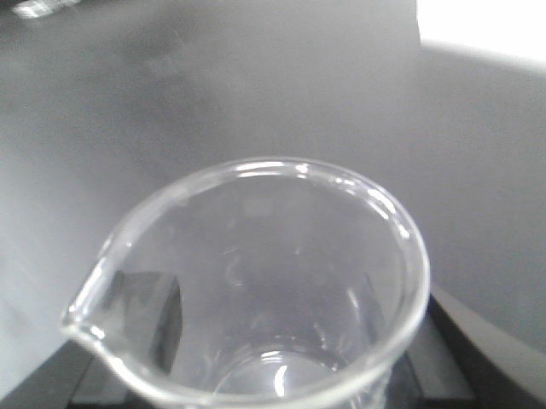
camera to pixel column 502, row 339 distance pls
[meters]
Its depth is about 0.078 meters.
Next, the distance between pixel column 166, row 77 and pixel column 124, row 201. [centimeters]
Around 19.6 centimeters, point to point.
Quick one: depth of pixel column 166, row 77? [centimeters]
Roughly 42.5 centimeters.
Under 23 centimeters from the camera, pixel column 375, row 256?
Yes
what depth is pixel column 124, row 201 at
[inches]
Looks like 10.7 inches.
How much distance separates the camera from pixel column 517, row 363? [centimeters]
About 6.8 centimeters from the camera.
